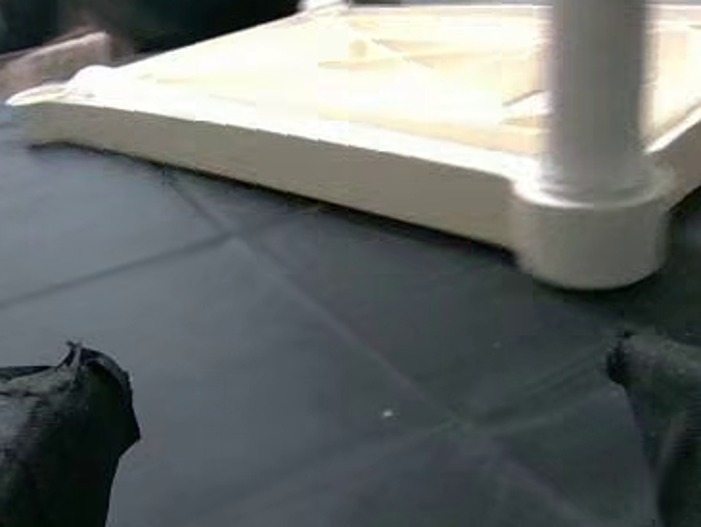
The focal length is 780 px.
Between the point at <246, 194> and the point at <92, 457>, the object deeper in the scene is the point at <246, 194>.
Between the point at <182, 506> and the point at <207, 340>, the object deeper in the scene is the point at <207, 340>.
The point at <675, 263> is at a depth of 26.7 centimeters.
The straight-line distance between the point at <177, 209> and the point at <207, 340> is 13.2 centimeters.
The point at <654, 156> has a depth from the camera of 27.8 centimeters.
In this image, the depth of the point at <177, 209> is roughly 38.0 centimeters.
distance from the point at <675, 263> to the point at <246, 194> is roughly 20.5 centimeters
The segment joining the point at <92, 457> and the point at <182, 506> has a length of 11.5 centimeters.
